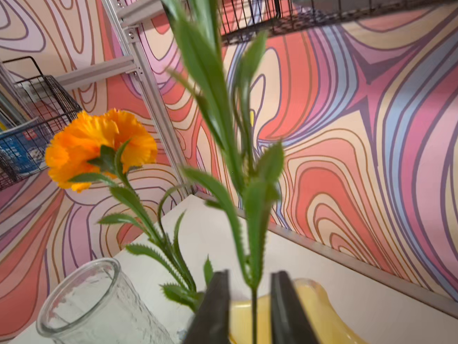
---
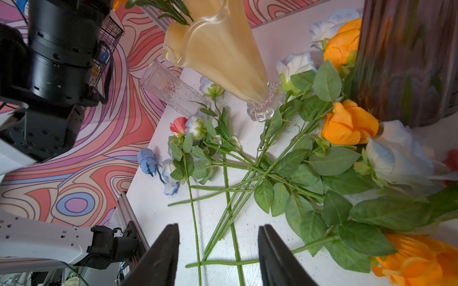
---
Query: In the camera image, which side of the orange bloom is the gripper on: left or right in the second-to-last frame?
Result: Right.
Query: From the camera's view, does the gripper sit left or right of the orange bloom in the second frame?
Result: Left.
